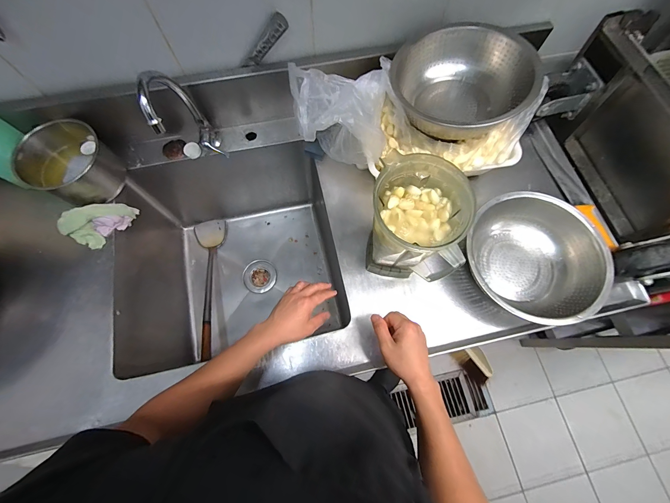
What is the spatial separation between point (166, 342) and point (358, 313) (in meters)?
0.58

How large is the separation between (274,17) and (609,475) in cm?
212.0

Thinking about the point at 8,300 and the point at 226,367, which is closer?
the point at 226,367

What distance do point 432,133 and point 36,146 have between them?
0.90 metres

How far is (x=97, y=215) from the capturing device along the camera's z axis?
664 millimetres

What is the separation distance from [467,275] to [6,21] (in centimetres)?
100.3

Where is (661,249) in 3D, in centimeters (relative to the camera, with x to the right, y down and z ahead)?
(62.1, -0.4, 54.1)

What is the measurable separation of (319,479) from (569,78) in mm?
1038

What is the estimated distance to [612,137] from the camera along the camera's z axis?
0.75 meters

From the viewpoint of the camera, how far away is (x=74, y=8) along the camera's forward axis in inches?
22.10

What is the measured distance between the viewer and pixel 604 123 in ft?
2.49

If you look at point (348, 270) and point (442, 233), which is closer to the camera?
point (442, 233)

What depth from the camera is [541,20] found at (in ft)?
2.35

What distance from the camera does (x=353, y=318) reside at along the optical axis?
62.5 cm

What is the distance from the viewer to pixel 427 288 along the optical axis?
657 mm

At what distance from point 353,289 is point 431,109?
0.46 meters

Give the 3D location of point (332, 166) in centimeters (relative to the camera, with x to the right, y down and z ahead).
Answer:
(-0.6, -22.0, 74.2)

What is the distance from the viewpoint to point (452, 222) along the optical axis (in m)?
0.47

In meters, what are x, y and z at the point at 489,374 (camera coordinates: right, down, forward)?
(0.722, 0.572, 1.330)

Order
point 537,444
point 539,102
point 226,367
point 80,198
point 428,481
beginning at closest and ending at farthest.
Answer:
point 428,481, point 226,367, point 539,102, point 80,198, point 537,444

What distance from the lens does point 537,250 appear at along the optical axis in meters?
0.68

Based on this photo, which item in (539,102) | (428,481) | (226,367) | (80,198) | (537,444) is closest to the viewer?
(428,481)
